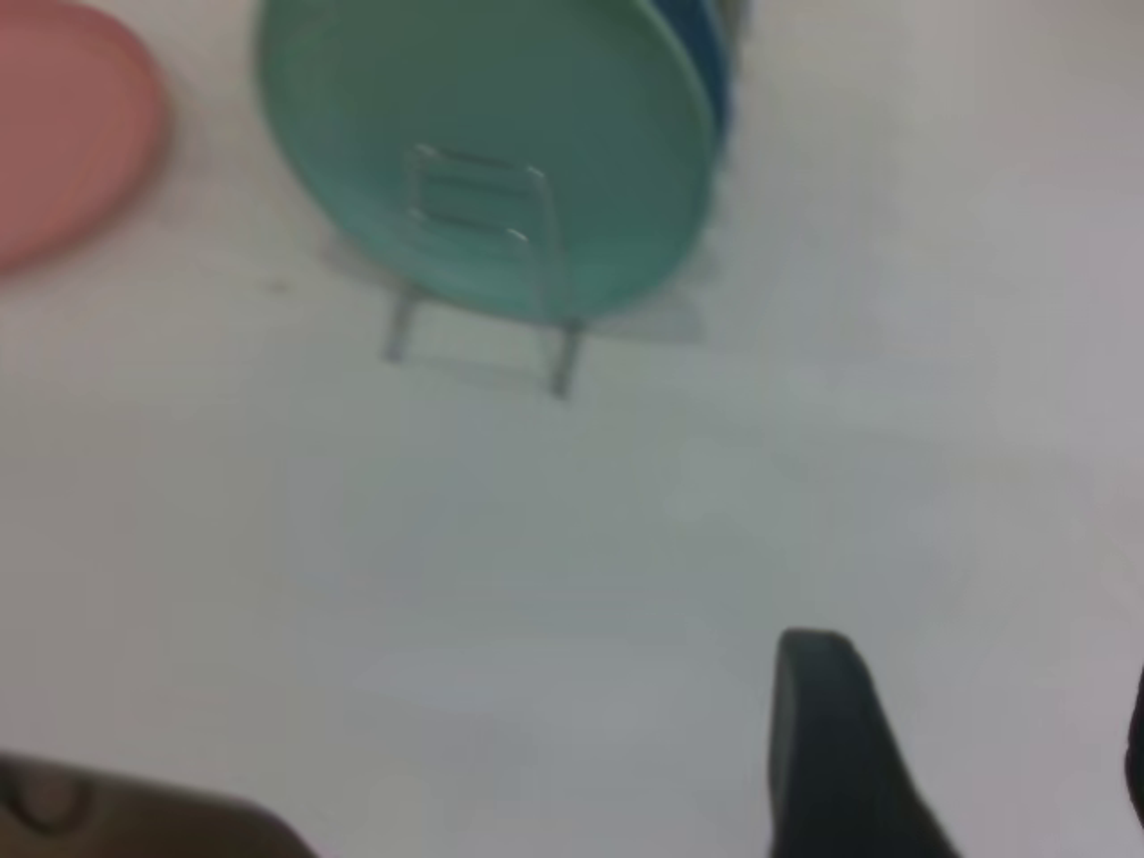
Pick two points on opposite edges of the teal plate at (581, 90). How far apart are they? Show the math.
True span ~ 19.3 cm
Edges: (288, 159), (715, 159)
Span in pixels = 715 - 288 = 427 px
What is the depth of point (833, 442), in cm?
50.2
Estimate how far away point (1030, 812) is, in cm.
41.6
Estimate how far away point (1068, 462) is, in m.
0.497
